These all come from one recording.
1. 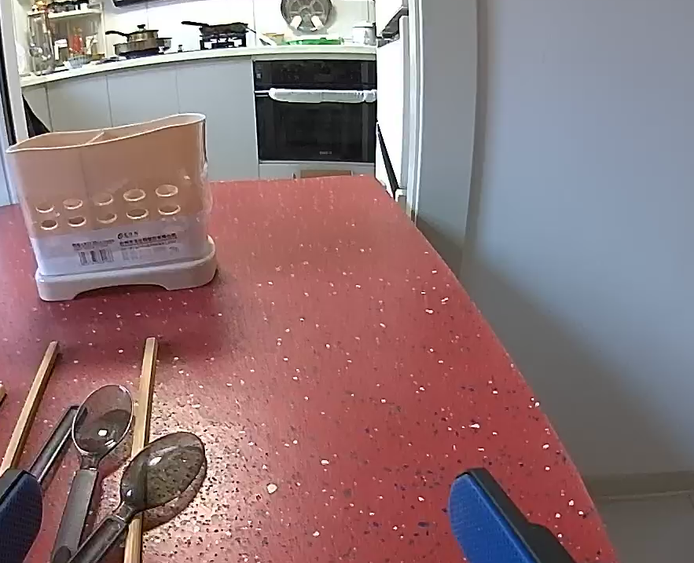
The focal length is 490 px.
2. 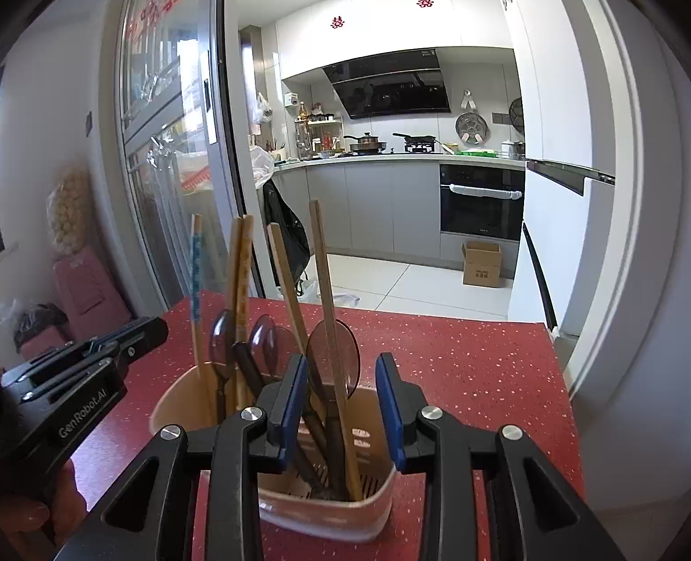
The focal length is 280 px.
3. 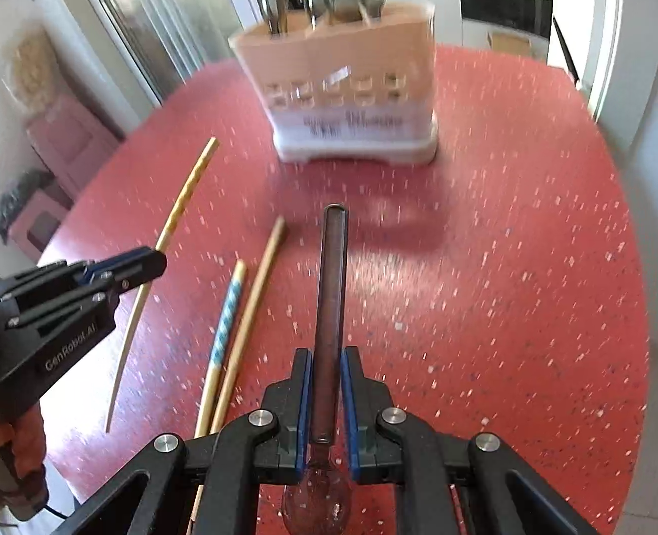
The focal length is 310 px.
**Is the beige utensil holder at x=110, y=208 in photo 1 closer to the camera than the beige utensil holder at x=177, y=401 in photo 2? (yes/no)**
No.

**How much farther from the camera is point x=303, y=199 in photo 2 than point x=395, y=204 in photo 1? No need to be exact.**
157 cm.

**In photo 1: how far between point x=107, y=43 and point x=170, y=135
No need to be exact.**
Approx. 241 cm.

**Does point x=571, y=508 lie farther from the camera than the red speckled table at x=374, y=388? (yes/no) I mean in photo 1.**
No.

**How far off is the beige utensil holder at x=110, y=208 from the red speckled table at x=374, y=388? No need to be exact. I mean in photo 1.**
Approx. 23 cm.

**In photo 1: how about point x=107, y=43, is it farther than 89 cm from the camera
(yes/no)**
Yes.

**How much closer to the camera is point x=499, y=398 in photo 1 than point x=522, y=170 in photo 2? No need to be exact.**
105 cm.

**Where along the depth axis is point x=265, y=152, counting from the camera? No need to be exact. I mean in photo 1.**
Approx. 202 cm.

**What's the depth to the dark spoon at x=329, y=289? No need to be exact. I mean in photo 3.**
Approx. 13 cm.

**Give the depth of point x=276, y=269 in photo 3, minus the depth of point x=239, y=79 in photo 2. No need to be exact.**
-19 cm.

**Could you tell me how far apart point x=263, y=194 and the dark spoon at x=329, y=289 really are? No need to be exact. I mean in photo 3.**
Approx. 17 cm.

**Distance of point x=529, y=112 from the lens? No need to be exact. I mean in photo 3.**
Approx. 27 cm.

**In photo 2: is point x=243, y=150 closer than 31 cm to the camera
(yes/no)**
No.

